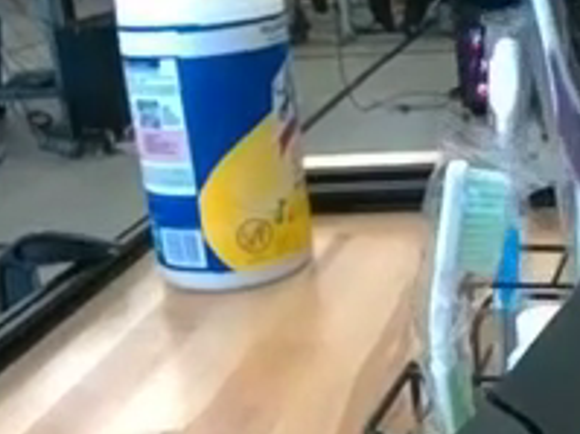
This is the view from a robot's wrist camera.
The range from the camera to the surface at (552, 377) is 8 cm.
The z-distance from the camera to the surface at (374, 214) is 83 cm.
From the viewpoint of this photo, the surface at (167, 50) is 67 cm away.
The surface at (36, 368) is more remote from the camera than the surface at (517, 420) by 57 cm.
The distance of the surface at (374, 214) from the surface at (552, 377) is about 75 cm.
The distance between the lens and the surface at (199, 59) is 66 cm.
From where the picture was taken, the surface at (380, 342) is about 59 cm away.
